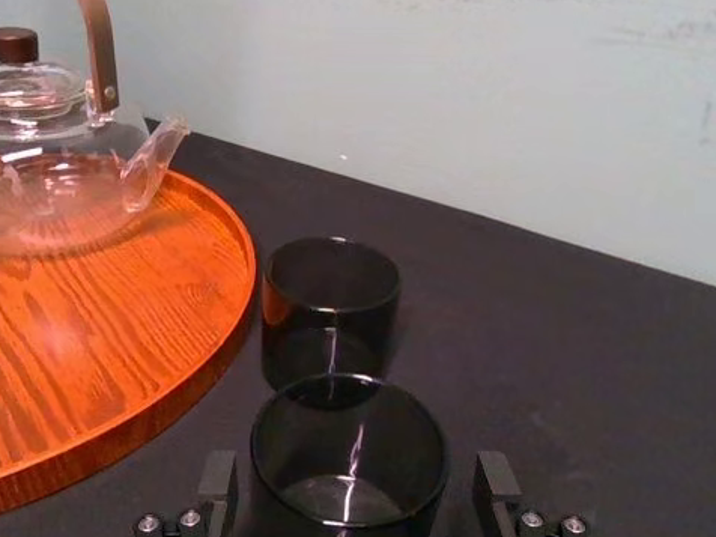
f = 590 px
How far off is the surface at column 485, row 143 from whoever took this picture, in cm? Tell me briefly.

Looks like 46.6 cm.

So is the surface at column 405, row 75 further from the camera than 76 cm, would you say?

No

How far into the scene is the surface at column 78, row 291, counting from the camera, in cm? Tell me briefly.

33.5 cm, roughly.

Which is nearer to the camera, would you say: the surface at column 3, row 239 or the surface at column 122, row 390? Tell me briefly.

Closer: the surface at column 122, row 390

